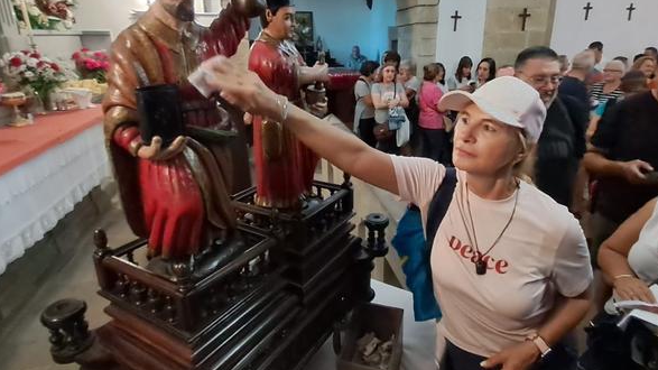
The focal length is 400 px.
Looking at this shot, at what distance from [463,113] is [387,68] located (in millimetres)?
3841

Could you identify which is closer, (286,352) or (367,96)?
(286,352)

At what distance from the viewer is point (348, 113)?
8226 millimetres

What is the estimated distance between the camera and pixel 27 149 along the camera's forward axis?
2.81m

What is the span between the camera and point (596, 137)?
7.62ft

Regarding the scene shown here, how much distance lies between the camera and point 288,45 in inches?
73.9

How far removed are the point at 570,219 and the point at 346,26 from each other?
601 inches

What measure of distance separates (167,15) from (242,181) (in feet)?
5.90

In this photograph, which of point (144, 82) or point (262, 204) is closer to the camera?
point (144, 82)

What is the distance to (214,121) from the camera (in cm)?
140

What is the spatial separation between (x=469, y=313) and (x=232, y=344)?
0.75 metres

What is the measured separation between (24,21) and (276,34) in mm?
4177

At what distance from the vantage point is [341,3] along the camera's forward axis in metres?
14.8

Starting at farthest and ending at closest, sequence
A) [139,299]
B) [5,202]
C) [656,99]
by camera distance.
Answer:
[5,202]
[656,99]
[139,299]

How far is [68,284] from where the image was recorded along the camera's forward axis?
333cm

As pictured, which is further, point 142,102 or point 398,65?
point 398,65

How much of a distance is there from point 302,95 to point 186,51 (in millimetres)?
734

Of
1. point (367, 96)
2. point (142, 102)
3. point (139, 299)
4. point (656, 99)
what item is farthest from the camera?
point (367, 96)

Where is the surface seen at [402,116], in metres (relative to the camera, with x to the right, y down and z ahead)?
(0.88, -0.81, 4.64)

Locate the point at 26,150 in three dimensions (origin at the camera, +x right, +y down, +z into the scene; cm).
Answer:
(-204, -24, 278)

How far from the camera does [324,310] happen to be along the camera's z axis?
1.65m

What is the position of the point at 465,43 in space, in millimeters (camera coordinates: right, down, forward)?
(2437, -2521, 6937)

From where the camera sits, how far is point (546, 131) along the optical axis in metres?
2.28
